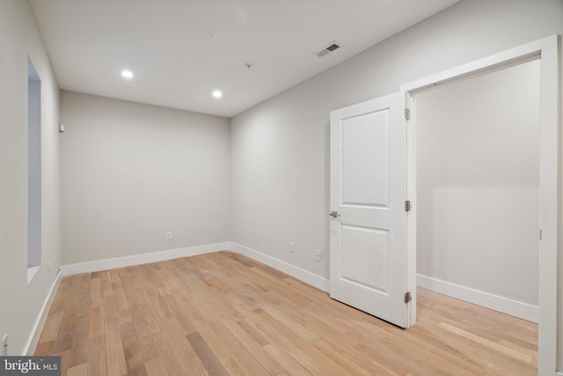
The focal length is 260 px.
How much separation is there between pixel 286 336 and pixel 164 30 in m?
2.83

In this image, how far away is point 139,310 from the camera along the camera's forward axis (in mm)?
2650

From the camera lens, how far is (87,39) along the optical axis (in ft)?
8.04

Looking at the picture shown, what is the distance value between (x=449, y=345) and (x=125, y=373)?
2358mm

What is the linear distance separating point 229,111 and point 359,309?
3836 mm

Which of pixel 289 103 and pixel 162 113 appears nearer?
pixel 289 103

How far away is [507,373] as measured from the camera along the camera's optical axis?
68.2 inches

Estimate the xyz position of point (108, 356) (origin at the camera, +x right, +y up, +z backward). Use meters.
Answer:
(-1.27, -1.23, -1.93)

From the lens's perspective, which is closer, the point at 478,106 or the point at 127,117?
the point at 478,106

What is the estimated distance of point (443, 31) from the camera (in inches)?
81.9

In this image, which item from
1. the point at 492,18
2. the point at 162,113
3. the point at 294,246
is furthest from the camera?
the point at 162,113

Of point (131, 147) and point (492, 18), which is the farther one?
point (131, 147)

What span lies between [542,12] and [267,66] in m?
2.29

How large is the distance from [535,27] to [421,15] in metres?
0.77

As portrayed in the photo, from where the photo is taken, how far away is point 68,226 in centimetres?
374

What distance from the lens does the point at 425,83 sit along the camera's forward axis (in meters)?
2.17

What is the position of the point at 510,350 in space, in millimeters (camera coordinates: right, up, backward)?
(1723, -1224, -1976)

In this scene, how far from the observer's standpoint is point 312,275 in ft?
10.9

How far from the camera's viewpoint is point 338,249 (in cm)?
285

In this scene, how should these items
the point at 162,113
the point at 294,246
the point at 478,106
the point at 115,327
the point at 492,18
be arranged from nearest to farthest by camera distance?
the point at 492,18 → the point at 115,327 → the point at 478,106 → the point at 294,246 → the point at 162,113

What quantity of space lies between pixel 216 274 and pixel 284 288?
1078 millimetres

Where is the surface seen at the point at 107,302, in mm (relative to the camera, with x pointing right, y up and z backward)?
(-1872, -1232, -2830)

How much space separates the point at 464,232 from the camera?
298cm
